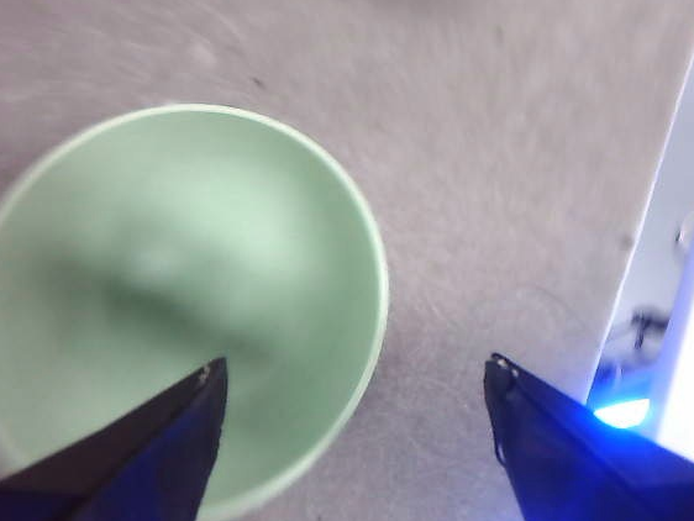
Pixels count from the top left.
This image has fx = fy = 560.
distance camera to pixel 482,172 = 34.5 cm
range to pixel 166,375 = 27.1 cm
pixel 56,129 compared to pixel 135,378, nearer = pixel 135,378
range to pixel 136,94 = 35.2 cm
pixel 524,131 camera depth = 35.6 cm
